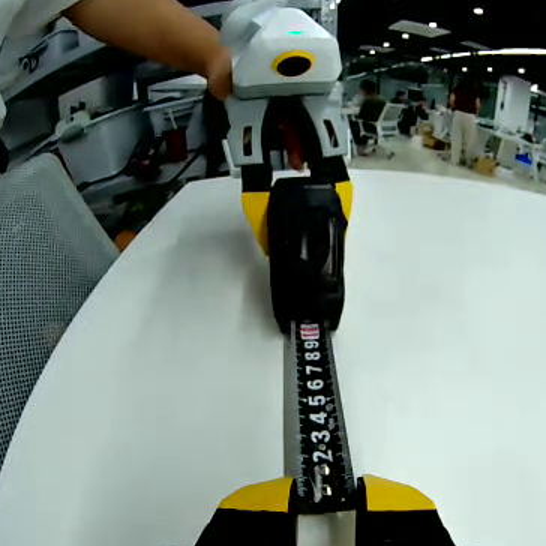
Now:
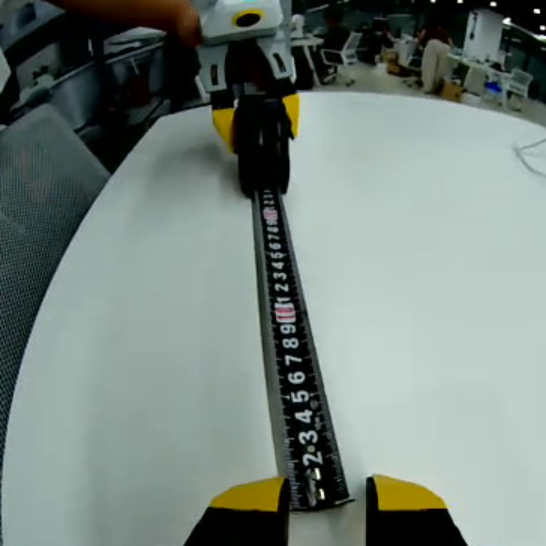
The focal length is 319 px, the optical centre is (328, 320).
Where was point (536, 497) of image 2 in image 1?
out of view
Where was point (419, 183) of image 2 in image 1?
[499, 313]
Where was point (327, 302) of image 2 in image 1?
hidden
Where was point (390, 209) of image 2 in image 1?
[472, 361]
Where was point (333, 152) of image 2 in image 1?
[392, 260]
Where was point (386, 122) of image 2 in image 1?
[445, 215]
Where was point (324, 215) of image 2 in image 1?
[388, 373]
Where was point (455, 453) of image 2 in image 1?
out of view
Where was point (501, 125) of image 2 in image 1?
out of view
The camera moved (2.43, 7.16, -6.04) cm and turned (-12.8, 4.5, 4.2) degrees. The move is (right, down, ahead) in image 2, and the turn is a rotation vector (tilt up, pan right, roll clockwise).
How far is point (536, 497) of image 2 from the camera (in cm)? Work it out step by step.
Same point in image 1: out of view, so can't triangulate
Depth ~ 12.2 cm
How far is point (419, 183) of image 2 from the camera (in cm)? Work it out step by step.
Same point in image 1: (499, 313)
Lens distortion: too large to triangulate
Depth ~ 29.1 cm
